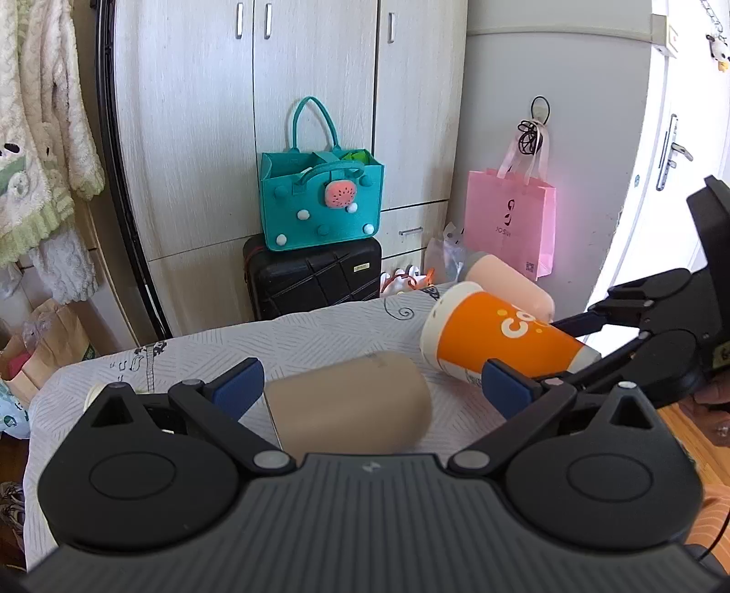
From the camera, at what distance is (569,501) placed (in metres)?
0.042

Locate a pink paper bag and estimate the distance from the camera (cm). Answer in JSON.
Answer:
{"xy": [511, 224], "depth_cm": 90.1}

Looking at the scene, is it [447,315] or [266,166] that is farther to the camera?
[266,166]

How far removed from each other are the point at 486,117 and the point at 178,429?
1170 mm

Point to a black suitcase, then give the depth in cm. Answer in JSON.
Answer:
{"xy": [315, 278], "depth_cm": 83.0}

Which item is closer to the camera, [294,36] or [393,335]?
[393,335]

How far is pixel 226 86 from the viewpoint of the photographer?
0.679 m

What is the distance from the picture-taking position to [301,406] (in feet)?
0.624

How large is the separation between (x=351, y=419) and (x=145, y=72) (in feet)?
2.782

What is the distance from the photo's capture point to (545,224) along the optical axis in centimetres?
79.7

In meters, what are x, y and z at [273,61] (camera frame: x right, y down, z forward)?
(-0.239, -0.551, 0.700)

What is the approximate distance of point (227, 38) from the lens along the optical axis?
610mm

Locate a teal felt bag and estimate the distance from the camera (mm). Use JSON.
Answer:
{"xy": [320, 205], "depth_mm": 763}

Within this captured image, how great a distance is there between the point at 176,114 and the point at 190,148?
0.328 ft

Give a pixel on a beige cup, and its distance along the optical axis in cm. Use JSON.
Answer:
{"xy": [351, 411], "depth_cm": 19.7}

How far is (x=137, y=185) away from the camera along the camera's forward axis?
0.685 m

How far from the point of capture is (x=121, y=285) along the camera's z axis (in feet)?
2.983

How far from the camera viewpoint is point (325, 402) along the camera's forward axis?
19.6 cm

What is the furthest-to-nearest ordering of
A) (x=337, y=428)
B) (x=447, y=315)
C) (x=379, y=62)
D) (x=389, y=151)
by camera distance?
1. (x=389, y=151)
2. (x=379, y=62)
3. (x=447, y=315)
4. (x=337, y=428)

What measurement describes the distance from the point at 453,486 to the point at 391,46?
3.458 feet

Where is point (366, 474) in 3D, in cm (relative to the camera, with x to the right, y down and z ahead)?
(0.0, 3.5, 5.5)
